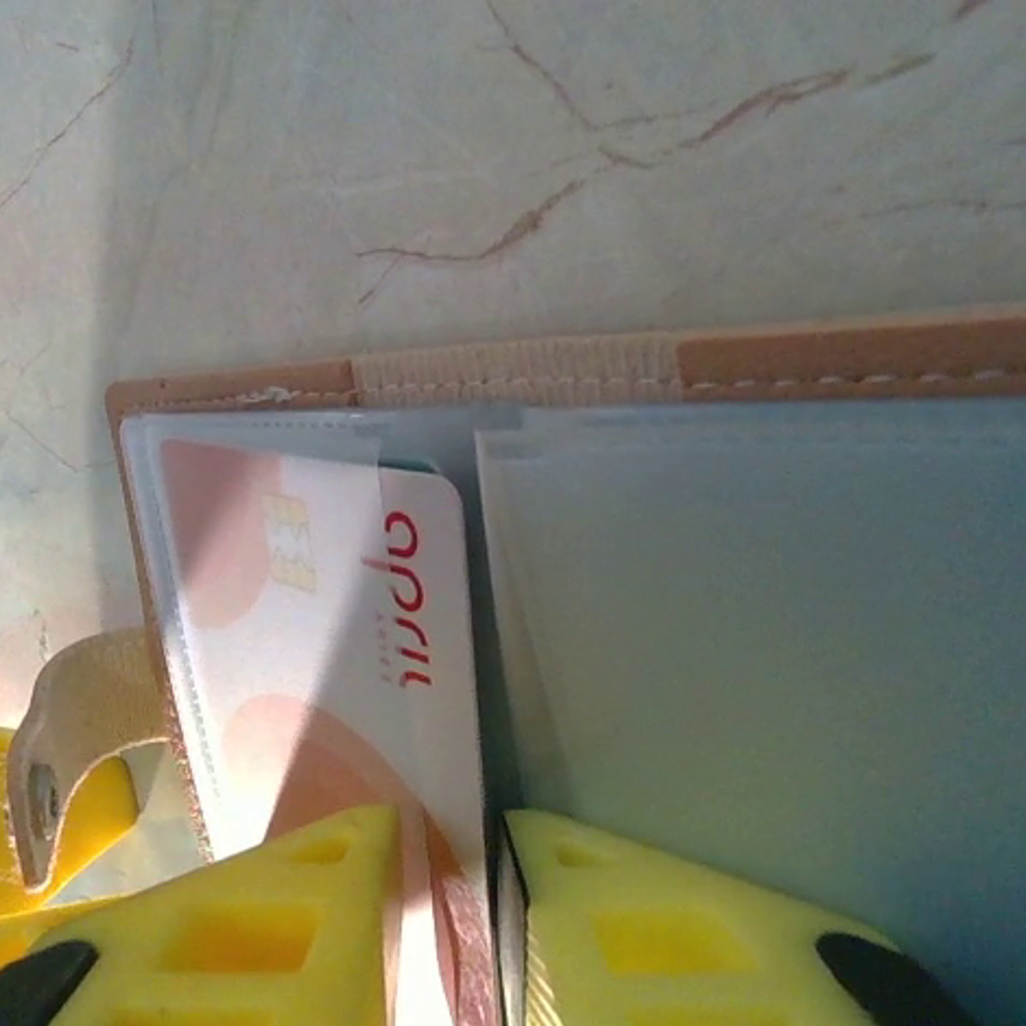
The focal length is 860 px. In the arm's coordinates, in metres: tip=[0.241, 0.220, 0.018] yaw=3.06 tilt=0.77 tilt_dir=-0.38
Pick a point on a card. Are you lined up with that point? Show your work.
Card: at (300, 634)
Spot straight below the gripper: (453, 850)
Gap right in the picture ≈ -0.025 m
Gap up in the picture ≈ 0.019 m
Picture right, in the arm's axes = (cos(yaw), sin(yaw)) = (cos(3.06), sin(3.06)) = (-0.997, 0.082)
Picture up, in the arm's axes = (-sin(yaw), cos(yaw)) = (-0.082, -0.997)
Move = gap right * picture right + gap up * picture up = -0.025 * (-0.997, 0.082) + 0.019 * (-0.082, -0.997) = (0.023, -0.021) m
Goal = tip + move = (0.241, 0.220) + (0.023, -0.021) = (0.264, 0.199) m
Length of the move = sqrt(0.023^2 + (-0.021)^2) = 0.031 m
Lined up (within 0.02 m)? 0.031 >= 0.02, so no
